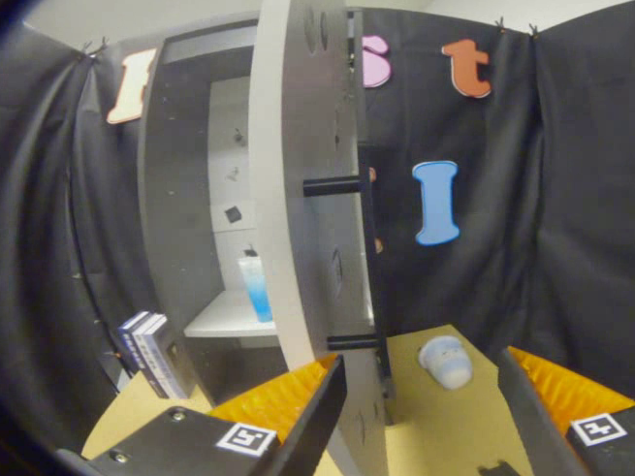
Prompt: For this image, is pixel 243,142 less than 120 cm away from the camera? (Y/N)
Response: Y

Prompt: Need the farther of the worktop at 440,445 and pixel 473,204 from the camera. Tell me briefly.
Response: Probably pixel 473,204.

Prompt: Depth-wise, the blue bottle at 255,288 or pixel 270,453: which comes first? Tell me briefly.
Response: Pixel 270,453.

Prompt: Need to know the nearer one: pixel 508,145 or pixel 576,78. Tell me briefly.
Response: Pixel 576,78 is closer.

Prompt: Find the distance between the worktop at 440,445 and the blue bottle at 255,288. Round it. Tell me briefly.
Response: 52 cm or so.

